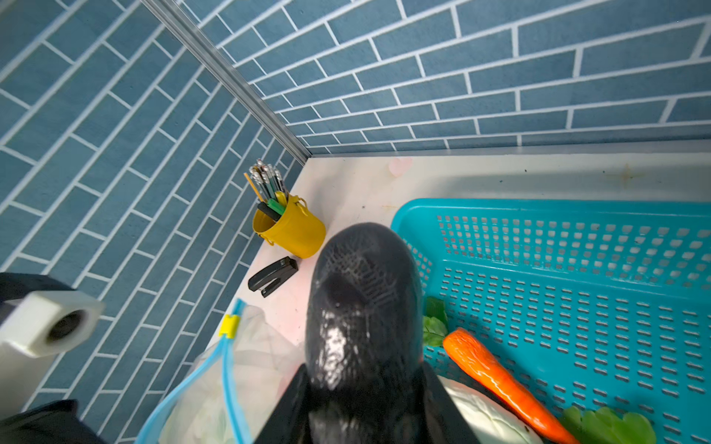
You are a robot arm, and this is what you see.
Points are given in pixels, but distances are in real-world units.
range the point at (x=610, y=90) to the point at (x=94, y=399)	960 mm
the point at (x=361, y=91) vs the point at (x=610, y=90) depth delta	168 mm
line length the point at (x=654, y=167) to the point at (x=510, y=158)	158 mm
Distance (the point at (x=143, y=286), the point at (x=361, y=91))	577 mm
the point at (x=438, y=95) depth estimate	411 mm
farther item, the point at (x=143, y=286) vs the point at (x=510, y=158)	The point at (x=143, y=286)
the point at (x=94, y=399) distance to camera	484 mm
